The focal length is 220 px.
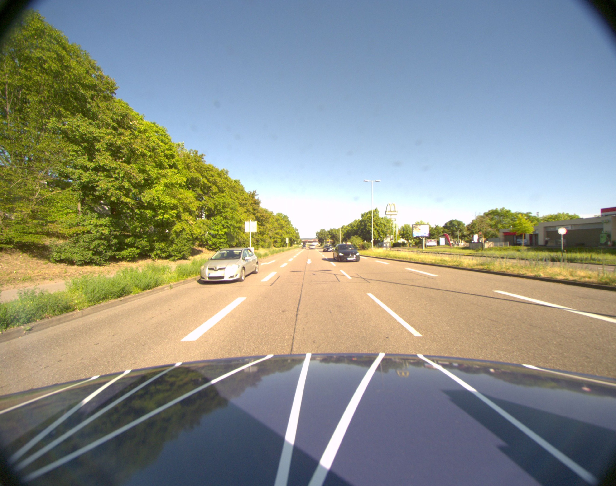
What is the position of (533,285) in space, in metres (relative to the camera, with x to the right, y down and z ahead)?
(8.07, 1.43, 7.79)

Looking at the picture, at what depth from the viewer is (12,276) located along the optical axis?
7.83 meters

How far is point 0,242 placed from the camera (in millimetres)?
8543

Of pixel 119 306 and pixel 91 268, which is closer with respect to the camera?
pixel 119 306

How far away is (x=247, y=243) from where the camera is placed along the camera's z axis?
3494 centimetres

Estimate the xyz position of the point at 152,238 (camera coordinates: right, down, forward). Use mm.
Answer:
(-10200, -438, 14067)

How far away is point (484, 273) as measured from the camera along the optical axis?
396 inches

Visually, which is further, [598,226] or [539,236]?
[539,236]

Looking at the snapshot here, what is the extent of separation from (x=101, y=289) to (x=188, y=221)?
1192 cm

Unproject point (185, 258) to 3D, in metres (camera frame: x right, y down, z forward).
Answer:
(-9.94, 1.05, 17.40)

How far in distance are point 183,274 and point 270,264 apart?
8941 millimetres

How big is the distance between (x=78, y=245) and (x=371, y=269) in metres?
14.9

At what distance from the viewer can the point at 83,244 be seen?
9.98 meters

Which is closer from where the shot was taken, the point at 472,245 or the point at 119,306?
the point at 119,306

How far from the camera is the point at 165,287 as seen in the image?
8.30 meters

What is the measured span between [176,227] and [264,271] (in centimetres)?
716

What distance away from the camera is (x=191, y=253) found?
60.6 ft

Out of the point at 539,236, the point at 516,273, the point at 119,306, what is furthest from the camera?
the point at 539,236

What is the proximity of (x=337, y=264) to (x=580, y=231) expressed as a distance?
43401 millimetres

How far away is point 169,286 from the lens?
337 inches

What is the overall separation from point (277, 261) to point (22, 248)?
1564cm

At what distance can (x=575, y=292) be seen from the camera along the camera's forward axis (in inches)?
262

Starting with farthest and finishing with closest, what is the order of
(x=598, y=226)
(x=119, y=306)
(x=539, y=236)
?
1. (x=539, y=236)
2. (x=598, y=226)
3. (x=119, y=306)
